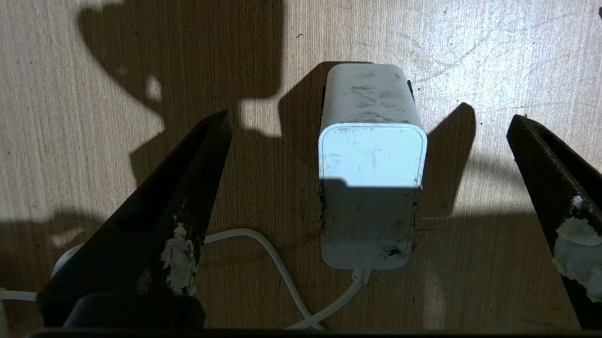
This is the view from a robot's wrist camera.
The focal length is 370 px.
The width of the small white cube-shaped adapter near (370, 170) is 27 millimeters.
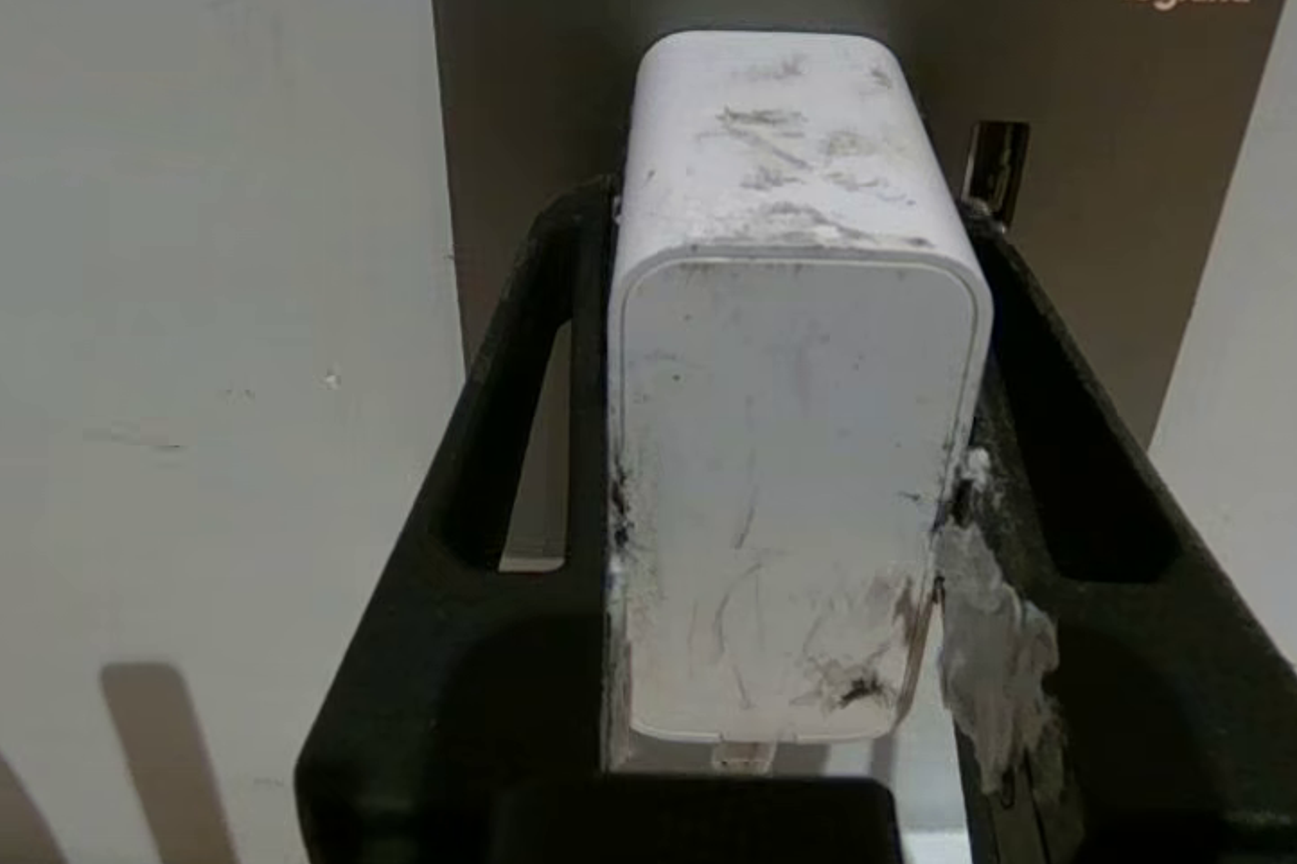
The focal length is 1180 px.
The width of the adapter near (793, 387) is 30 millimeters.
